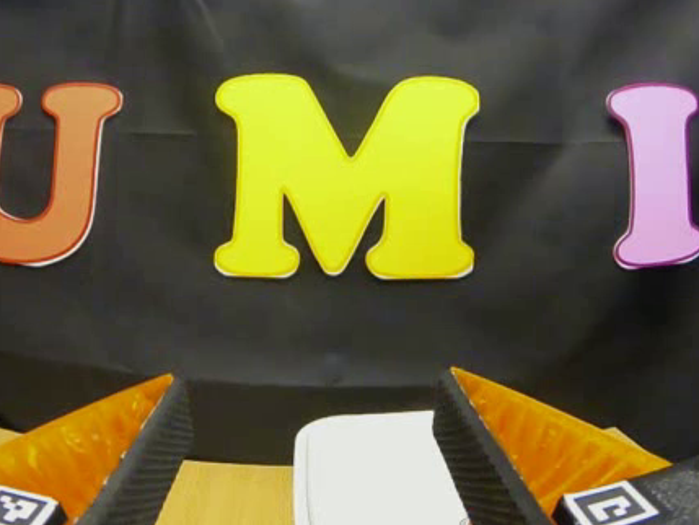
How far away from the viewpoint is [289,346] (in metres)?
0.67

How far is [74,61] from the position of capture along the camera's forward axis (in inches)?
21.58

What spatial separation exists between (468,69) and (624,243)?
0.34 m

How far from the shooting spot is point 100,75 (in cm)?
55.8

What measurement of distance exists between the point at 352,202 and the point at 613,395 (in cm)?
51.9

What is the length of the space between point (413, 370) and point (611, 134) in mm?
456

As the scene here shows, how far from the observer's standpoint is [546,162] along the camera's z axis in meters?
0.65

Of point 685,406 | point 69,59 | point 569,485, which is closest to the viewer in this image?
point 569,485

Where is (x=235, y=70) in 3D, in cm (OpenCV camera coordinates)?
(-13.9, -26.0, 58.0)

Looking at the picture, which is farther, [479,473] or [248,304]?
[248,304]

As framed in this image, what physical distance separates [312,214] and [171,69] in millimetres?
269

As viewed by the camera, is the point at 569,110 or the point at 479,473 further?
the point at 569,110

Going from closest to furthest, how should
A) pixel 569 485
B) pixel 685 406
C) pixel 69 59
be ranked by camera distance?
pixel 569 485, pixel 69 59, pixel 685 406

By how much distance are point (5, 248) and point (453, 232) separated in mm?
592

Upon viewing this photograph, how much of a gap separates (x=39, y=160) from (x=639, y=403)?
0.95 metres

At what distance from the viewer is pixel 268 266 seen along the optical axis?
63.7 cm

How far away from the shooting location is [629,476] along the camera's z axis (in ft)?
0.30

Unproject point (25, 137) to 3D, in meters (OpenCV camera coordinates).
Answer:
(-0.418, -0.164, 0.560)

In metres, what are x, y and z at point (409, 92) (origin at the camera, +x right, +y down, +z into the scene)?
(0.077, -0.238, 0.612)

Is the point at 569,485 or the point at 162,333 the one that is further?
the point at 162,333

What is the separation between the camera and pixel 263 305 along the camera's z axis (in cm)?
65.1

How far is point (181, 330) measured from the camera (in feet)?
2.11

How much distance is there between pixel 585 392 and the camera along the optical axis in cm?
70.1
